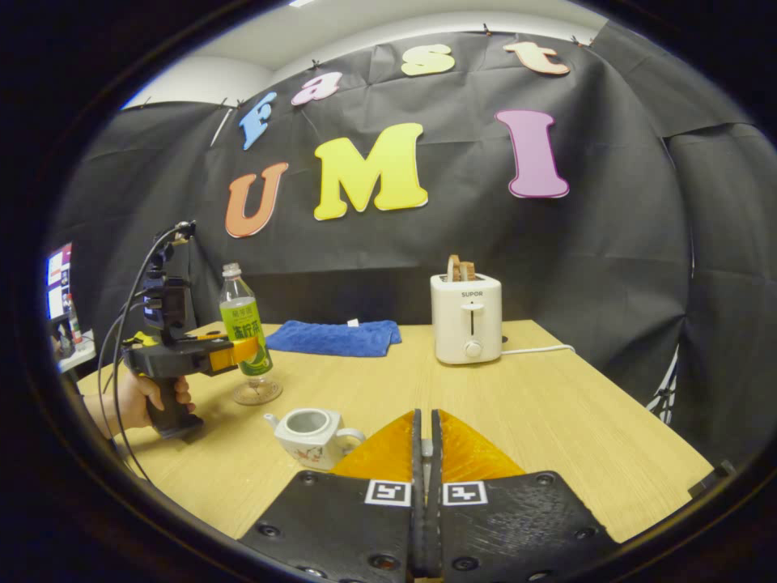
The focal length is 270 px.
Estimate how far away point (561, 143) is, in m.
0.494
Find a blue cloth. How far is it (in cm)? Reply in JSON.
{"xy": [315, 338], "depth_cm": 61.7}
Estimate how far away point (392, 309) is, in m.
0.761
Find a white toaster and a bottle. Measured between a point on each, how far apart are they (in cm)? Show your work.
White toaster: at (465, 300), depth: about 45.6 cm
Bottle: at (239, 310), depth: about 31.2 cm
Gap in the image plane: about 33.6 cm
Depth gap = 45.6 - 31.2 = 14.4 cm
Distance = sqrt(gap in the image plane^2 + depth gap^2) = sqrt(33.6^2 + 14.4^2) = 36.6 cm
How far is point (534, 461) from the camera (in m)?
0.214
